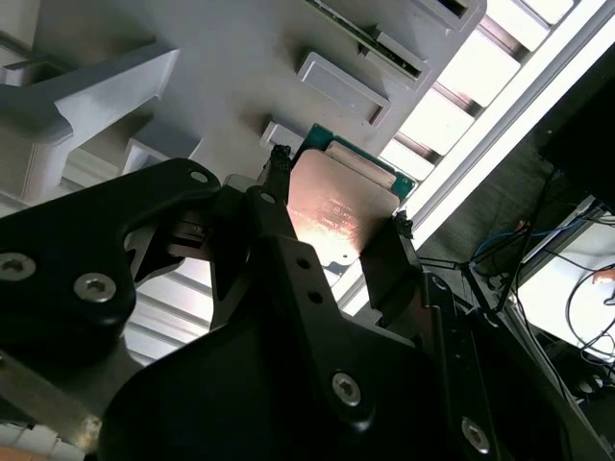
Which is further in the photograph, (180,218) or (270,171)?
(270,171)

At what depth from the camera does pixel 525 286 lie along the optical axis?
125.9 centimetres

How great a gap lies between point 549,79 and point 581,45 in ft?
0.075

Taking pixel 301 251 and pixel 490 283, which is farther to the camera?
pixel 490 283

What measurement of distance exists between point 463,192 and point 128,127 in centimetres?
24.0

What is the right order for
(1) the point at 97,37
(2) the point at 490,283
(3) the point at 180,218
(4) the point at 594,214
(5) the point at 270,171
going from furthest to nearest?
1. (2) the point at 490,283
2. (4) the point at 594,214
3. (1) the point at 97,37
4. (5) the point at 270,171
5. (3) the point at 180,218

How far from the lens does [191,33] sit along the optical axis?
0.221 m

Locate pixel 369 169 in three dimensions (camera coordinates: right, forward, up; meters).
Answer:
(0.023, 0.138, 0.021)

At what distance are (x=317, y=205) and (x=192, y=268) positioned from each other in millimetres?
212

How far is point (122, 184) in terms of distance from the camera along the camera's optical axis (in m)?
0.089

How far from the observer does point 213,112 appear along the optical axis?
246 millimetres

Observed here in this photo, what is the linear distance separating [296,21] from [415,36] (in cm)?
6.9

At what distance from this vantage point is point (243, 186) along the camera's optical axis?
0.393ft

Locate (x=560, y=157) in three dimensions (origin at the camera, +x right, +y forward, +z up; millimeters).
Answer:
(716, 1060, 199)

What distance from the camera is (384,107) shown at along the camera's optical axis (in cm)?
23.0

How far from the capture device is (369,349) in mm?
82

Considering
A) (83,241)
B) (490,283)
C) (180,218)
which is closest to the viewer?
(83,241)

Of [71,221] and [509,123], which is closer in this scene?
[71,221]

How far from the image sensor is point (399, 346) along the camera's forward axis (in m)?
0.087

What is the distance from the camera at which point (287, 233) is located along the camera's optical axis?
0.321 ft

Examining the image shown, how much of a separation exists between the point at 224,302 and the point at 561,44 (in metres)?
0.252

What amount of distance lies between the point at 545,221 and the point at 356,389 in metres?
1.375

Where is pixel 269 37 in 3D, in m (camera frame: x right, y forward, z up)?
(-0.021, 0.221, 0.111)
